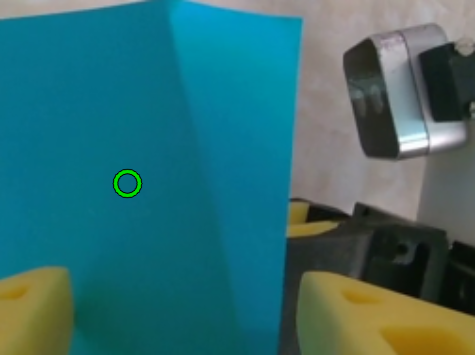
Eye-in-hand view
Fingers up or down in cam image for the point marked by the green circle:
up
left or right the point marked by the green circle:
left
